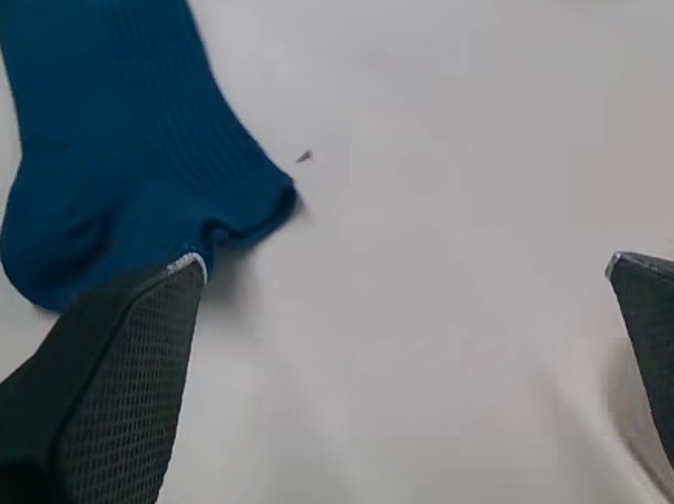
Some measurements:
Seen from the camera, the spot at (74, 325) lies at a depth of 0.074 m.
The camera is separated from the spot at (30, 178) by 0.214 m.
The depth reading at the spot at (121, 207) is 0.208 m.
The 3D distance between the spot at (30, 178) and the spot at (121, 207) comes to 0.037 m.
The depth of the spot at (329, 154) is 0.230 m.
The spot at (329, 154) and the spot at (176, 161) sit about 0.056 m from each other.
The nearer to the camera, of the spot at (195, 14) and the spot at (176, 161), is the spot at (176, 161).
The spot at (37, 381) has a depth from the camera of 0.066 m.
